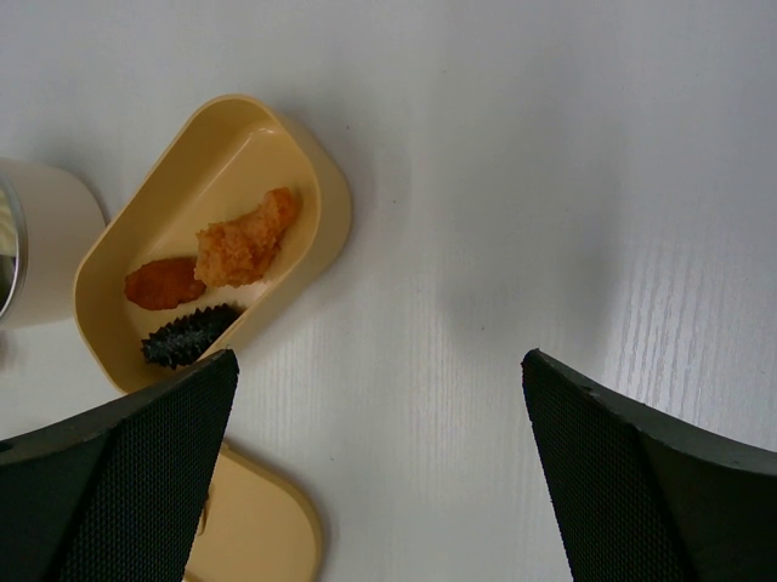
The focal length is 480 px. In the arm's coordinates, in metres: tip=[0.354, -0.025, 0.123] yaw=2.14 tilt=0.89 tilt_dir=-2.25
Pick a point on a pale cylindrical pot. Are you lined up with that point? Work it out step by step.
Pale cylindrical pot: pixel (52, 221)
Going straight down, the gripper lands at: (453, 326)
Gap right in the picture ≈ -0.245 m
Gap up in the picture ≈ 0.058 m
Picture right, in the arm's axes = (cos(yaw), sin(yaw)) = (cos(2.14), sin(2.14)) = (-0.539, 0.842)
Picture up, in the arm's axes = (-sin(yaw), cos(yaw)) = (-0.842, -0.539)
Move = gap right * picture right + gap up * picture up = -0.245 * (-0.539, 0.842) + 0.058 * (-0.842, -0.539) = (0.083, -0.238) m
New position = tip + move = (0.354, -0.025) + (0.083, -0.238) = (0.437, -0.263) m
Distance to move = sqrt(0.083^2 + (-0.238)^2) = 0.252 m
Lined up (within 0.02 m)? 0.252 >= 0.02, so no
